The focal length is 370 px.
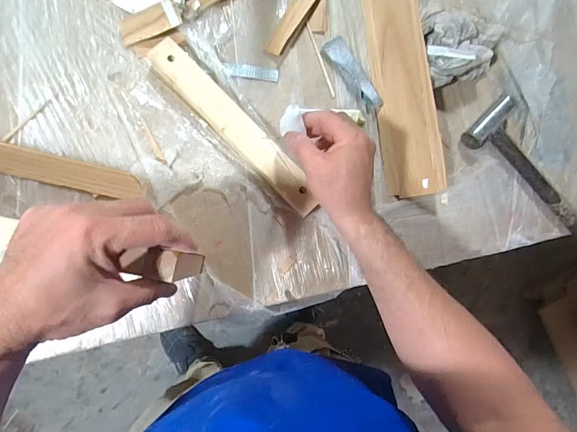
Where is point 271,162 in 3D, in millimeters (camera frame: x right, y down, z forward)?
(-22, -69, 473)

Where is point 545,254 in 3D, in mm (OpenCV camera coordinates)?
(910, 137, 1288)

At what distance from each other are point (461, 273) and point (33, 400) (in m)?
1.554

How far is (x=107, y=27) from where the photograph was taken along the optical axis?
0.497 m

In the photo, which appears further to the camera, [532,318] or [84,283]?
[532,318]

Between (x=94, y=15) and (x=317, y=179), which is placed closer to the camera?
(x=317, y=179)

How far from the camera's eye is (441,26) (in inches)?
19.78

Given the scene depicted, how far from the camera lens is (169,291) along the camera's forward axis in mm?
322

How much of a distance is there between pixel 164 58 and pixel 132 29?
6.6 cm

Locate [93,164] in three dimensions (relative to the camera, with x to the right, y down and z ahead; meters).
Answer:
(-0.250, -0.067, 0.472)

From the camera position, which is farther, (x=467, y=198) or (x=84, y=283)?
(x=467, y=198)

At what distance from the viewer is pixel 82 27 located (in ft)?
1.610

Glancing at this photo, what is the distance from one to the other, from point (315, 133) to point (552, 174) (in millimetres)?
383

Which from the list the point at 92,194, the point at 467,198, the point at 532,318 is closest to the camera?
the point at 92,194

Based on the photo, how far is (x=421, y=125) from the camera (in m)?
0.501

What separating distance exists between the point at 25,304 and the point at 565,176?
0.683m

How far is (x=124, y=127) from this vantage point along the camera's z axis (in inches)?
18.92

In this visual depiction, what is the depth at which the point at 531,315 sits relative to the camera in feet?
4.313

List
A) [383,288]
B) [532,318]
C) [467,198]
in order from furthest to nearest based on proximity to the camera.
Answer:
[532,318], [467,198], [383,288]

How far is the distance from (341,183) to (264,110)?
190 millimetres

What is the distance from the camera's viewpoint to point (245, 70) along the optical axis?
512 mm

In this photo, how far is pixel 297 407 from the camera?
12.26 inches

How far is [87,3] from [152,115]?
0.583ft
